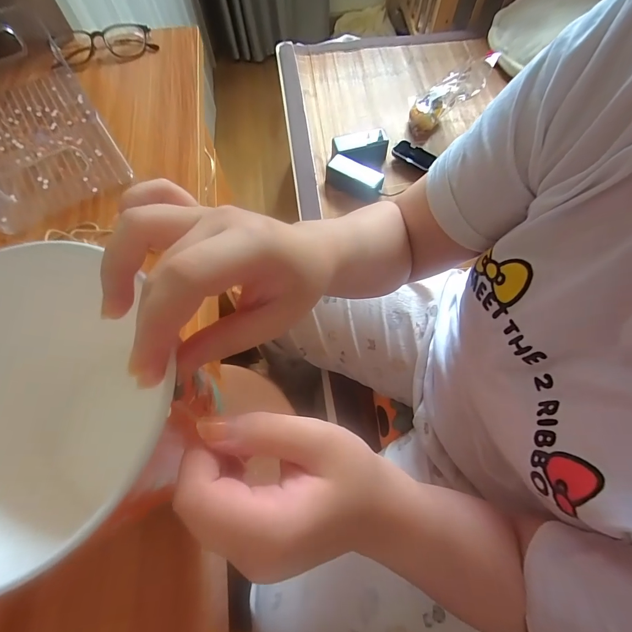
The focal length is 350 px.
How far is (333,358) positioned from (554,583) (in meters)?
0.371

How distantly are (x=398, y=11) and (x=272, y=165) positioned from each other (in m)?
0.858

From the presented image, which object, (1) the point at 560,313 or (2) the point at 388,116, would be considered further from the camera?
(2) the point at 388,116

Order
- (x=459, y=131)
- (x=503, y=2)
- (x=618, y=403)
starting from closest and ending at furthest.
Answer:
(x=618, y=403)
(x=459, y=131)
(x=503, y=2)

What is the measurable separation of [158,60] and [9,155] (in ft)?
0.776

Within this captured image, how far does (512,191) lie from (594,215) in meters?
0.066

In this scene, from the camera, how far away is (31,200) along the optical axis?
383 millimetres

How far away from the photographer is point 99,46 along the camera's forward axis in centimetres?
49.4

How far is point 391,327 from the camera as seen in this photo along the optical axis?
0.527 m

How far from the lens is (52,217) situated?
0.374 meters

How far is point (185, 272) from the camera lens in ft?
0.454

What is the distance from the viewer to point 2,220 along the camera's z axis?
1.205ft

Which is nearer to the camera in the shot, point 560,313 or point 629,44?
point 629,44

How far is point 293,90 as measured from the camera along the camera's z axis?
1016mm

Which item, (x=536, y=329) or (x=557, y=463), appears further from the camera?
(x=536, y=329)

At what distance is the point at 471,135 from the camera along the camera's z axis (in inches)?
11.59

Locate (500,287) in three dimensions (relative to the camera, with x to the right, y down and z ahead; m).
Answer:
(0.161, -0.025, 0.307)

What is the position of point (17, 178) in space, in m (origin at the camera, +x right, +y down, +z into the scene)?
(-0.336, -0.155, 0.395)

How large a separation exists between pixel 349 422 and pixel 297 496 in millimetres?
451

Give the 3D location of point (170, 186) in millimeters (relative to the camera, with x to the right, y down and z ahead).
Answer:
(-78, -70, 189)

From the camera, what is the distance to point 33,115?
0.441 metres

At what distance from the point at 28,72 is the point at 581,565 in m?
0.767

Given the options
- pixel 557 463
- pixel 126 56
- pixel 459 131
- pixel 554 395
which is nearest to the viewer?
pixel 557 463
